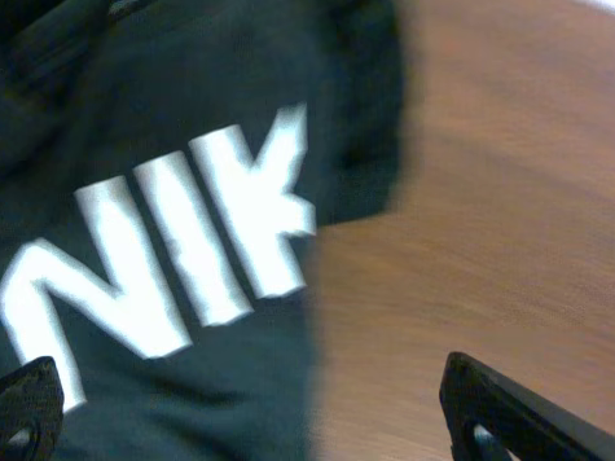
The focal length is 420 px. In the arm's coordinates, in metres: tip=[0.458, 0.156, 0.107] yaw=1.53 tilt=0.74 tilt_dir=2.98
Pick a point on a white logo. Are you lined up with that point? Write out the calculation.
White logo: pixel (267, 214)
Going straight down, the gripper lands at: (226, 363)
Offset right in the image ≈ 0.018 m
Offset up in the image ≈ 0.071 m
Image right, in the arm's axes = (cos(yaw), sin(yaw)) = (cos(1.53), sin(1.53)) = (0.041, 0.999)
Image up, in the arm's axes = (-sin(yaw), cos(yaw)) = (-0.999, 0.041)
Move = offset right × image right + offset up × image up = 0.018 × (0.041, 0.999) + 0.071 × (-0.999, 0.041) = (-0.070, 0.021) m
Target = tip + move = (0.458, 0.156) + (-0.070, 0.021) = (0.388, 0.177) m
Length of the move = √((-0.070)² + 0.021²) = 0.073 m
Lined up (within 0.02 m)? 0.073 ≥ 0.02, so no
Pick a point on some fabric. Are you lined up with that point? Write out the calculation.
Fabric: pixel (86, 214)
Going straight down, the gripper lands at: (226, 363)
Offset right in the image ≈ -0.068 m
Offset up in the image ≈ 0.065 m
Image right, in the arm's axes = (cos(yaw), sin(yaw)) = (cos(1.53), sin(1.53)) = (0.041, 0.999)
Image up, in the arm's axes = (-sin(yaw), cos(yaw)) = (-0.999, 0.041)
Move = offset right × image right + offset up × image up = -0.068 × (0.041, 0.999) + 0.065 × (-0.999, 0.041) = (-0.068, -0.065) m
Target = tip + move = (0.458, 0.156) + (-0.068, -0.065) = (0.390, 0.091) m
Length of the move = √((-0.068)² + (-0.065)²) = 0.094 m
Lined up (within 0.02 m)? 0.094 ≥ 0.02, so no
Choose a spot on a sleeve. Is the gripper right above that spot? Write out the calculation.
Sleeve: pixel (361, 14)
Going straight down, the gripper lands at: (226, 363)
Offset right in the image ≈ 0.075 m
Offset up in the image ≈ 0.199 m
Image right, in the arm's axes = (cos(yaw), sin(yaw)) = (cos(1.53), sin(1.53)) = (0.041, 0.999)
Image up, in the arm's axes = (-sin(yaw), cos(yaw)) = (-0.999, 0.041)
Move = offset right × image right + offset up × image up = 0.075 × (0.041, 0.999) + 0.199 × (-0.999, 0.041) = (-0.196, 0.083) m
Target = tip + move = (0.458, 0.156) + (-0.196, 0.083) = (0.262, 0.239) m
Length of the move = √((-0.196)² + 0.083²) = 0.213 m
Lined up (within 0.02 m)? 0.213 ≥ 0.02, so no
